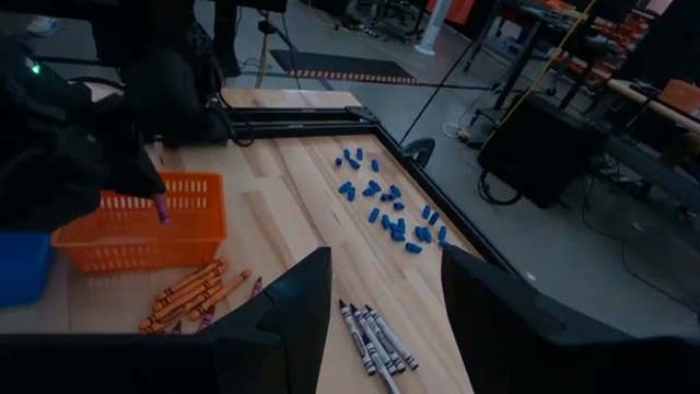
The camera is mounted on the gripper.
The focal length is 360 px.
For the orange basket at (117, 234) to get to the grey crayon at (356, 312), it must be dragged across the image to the right.
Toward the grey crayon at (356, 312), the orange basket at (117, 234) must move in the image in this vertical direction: down.
